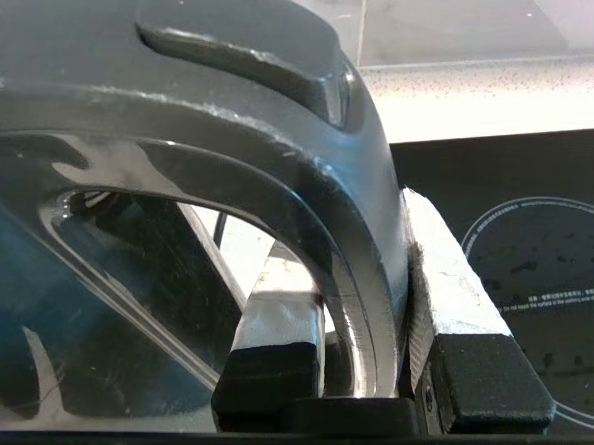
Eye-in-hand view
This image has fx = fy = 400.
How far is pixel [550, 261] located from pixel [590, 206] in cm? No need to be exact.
A straight line from pixel [550, 261] to pixel [590, 206] would be 8 cm long.
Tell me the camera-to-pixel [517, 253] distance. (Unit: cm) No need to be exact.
Pixel [517, 253] lies at roughly 33 cm from the camera.
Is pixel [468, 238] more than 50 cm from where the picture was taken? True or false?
false
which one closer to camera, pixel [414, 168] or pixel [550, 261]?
Looking at pixel [414, 168] and pixel [550, 261], the camera sits closer to pixel [550, 261].
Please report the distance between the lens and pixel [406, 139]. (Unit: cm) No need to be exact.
In this image, the depth of pixel [406, 139] is roughly 41 cm.
